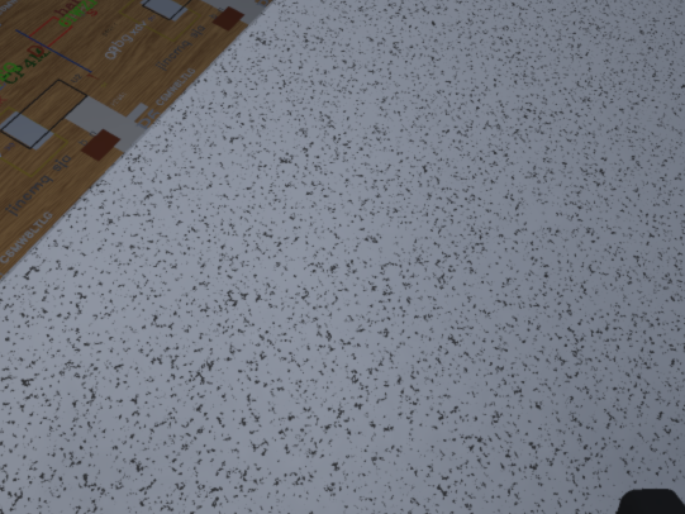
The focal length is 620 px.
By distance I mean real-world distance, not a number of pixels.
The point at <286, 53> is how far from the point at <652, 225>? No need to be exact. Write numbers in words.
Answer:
Eleven centimetres.
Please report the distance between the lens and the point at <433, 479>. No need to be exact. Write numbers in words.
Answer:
Thirteen centimetres.
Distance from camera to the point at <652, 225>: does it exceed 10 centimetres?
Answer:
Yes.
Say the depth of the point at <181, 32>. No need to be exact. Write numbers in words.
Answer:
One hundred ten centimetres.
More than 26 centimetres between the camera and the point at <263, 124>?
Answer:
No.
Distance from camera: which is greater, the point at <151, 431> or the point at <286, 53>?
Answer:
The point at <286, 53>.
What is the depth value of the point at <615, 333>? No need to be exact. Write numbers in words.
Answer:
Fifteen centimetres.
